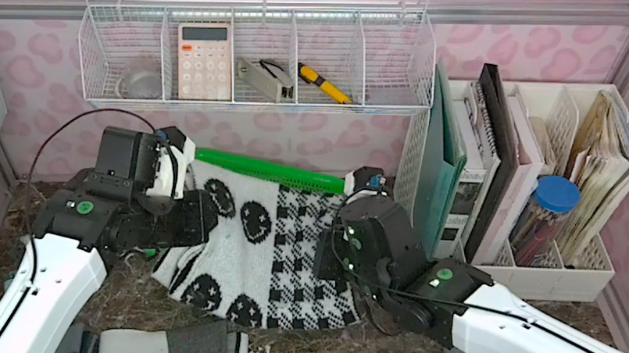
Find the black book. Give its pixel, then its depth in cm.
(491, 83), 93.5 cm
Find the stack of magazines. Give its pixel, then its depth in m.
(608, 157), 0.888 m
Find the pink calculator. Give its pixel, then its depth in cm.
(205, 48), 96.4 cm
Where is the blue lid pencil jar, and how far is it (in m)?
(535, 240), 0.981 m
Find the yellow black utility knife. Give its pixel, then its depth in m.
(332, 91), 0.995 m
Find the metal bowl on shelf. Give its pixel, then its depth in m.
(137, 85), 0.963 m
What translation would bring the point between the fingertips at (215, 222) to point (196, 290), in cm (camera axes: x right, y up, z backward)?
-2.4, -9.1, 1.9
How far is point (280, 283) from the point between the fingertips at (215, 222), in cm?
13.4
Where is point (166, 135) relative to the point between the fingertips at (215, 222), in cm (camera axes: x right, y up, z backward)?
-5.4, 10.7, 8.0
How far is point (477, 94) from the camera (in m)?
0.960
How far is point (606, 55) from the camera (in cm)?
105.8
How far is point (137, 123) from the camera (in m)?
1.174
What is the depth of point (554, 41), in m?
1.039
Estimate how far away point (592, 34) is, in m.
1.029
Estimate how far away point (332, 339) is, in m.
0.991
